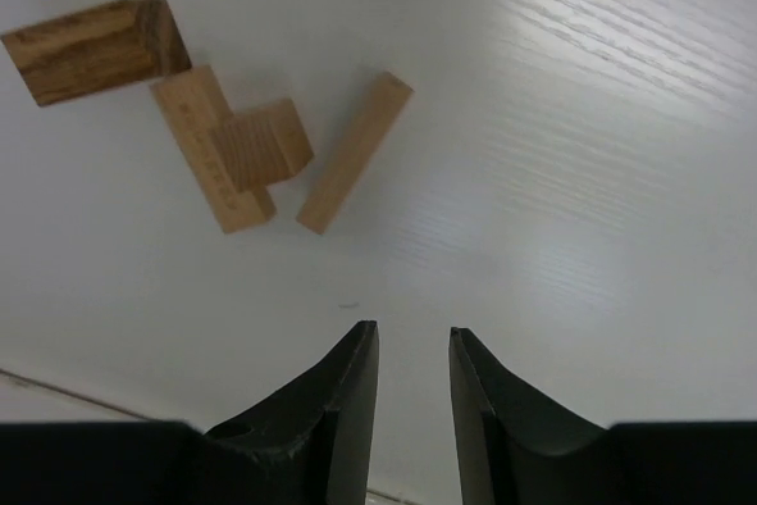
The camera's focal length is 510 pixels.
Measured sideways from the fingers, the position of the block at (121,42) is 4.5 in left.
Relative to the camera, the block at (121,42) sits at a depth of 7.7 in.
